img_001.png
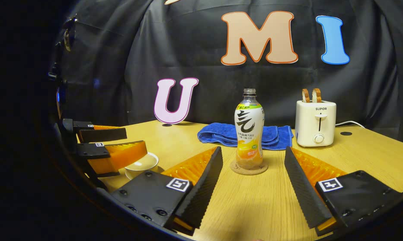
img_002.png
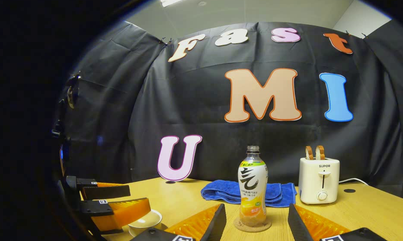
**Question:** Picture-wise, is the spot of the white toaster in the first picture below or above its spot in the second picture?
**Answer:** above

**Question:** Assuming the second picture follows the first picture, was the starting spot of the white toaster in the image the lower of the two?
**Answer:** no

